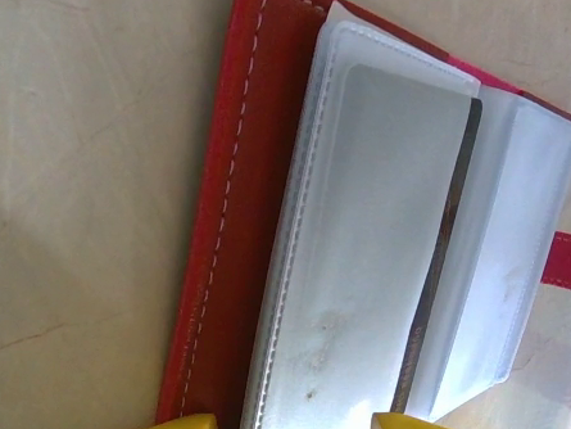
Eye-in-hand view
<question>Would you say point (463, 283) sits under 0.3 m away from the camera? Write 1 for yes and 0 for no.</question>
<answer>1</answer>
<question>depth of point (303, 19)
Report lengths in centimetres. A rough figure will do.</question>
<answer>Depth: 8 cm.</answer>
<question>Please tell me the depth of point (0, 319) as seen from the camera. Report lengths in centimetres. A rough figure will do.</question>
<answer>Maybe 6 cm.</answer>
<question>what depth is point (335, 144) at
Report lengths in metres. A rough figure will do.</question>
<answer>Close to 0.08 m.</answer>
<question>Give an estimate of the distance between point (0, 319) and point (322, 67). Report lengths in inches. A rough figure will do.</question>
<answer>Estimated: 2 in.</answer>
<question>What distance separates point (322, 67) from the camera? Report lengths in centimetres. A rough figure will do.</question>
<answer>Roughly 8 cm.</answer>
